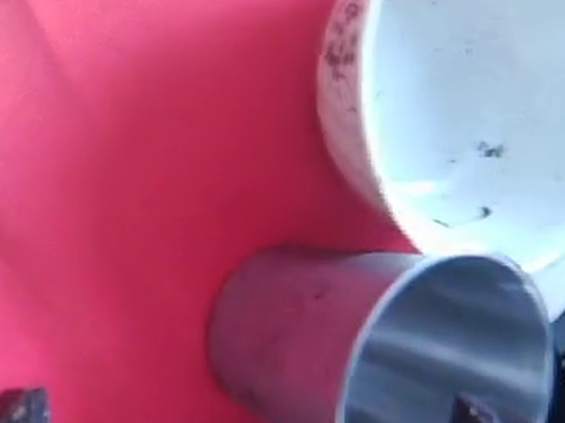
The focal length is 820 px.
### Let me know the depth of the spot at (32, 313). [centimeters]
22.6 cm

### Let me know the depth of the spot at (520, 341). [centimeters]
23.3 cm

### Let me know the depth of the spot at (517, 216). [centimeters]
29.0 cm

### Let me know the depth of the spot at (147, 188). [centimeters]
24.4 cm

### Let me know the depth of the spot at (346, 258). [centimeters]
23.6 cm

### Let me know the depth of the spot at (229, 47). [centimeters]
25.6 cm

### How far do you reckon the spot at (32, 313) is from the spot at (346, 258), in centimeters?
9.0 cm

